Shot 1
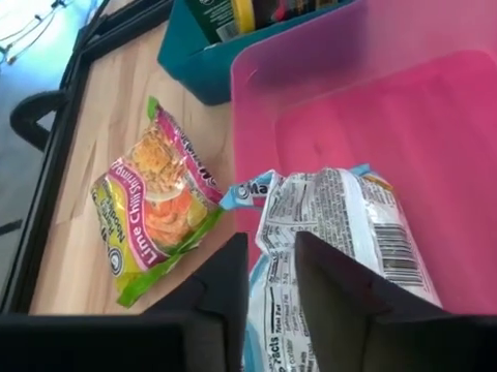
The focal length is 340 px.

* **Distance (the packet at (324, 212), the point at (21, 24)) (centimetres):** 484.6
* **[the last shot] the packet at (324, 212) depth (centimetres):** 15.9
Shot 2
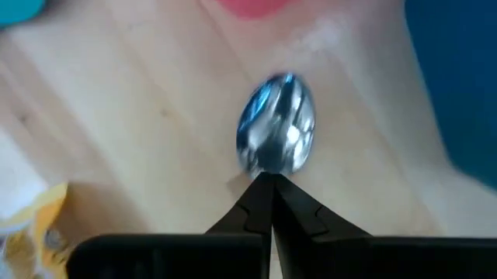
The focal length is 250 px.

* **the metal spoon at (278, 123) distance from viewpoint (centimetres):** 12.5
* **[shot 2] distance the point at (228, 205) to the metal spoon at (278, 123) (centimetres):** 5.6
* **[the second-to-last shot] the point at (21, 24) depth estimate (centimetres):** 378.0
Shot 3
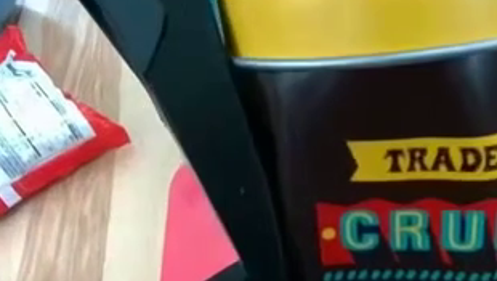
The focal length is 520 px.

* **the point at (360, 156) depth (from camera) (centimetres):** 6.6
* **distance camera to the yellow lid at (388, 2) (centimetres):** 5.9
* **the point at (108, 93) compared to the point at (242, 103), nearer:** point at (242, 103)
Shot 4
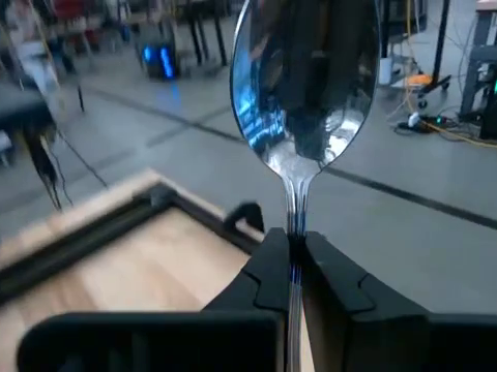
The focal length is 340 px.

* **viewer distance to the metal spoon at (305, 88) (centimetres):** 9.2
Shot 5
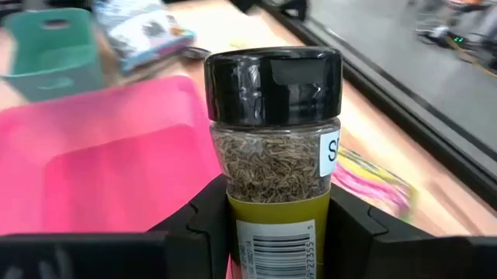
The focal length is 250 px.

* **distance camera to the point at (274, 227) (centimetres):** 7.2
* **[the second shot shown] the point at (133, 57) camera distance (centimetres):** 13.4
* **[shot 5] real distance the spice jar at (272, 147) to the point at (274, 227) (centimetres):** 2.3
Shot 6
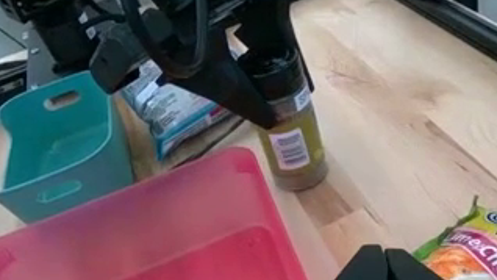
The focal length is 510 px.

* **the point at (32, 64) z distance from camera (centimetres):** 68.2
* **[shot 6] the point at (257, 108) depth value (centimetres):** 34.7
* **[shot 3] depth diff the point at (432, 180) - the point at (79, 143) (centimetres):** -26.0
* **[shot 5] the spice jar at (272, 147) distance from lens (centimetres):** 6.7
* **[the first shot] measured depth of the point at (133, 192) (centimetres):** 26.5
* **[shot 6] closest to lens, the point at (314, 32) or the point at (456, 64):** point at (456, 64)
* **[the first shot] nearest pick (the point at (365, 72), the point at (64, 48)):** point at (365, 72)
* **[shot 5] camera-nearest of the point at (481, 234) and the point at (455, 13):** point at (481, 234)
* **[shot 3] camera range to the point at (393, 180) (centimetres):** 6.5
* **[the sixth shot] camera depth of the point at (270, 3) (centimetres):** 36.1
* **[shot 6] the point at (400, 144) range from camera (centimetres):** 40.4
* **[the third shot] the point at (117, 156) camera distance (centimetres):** 33.5
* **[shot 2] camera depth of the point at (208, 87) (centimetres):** 13.5
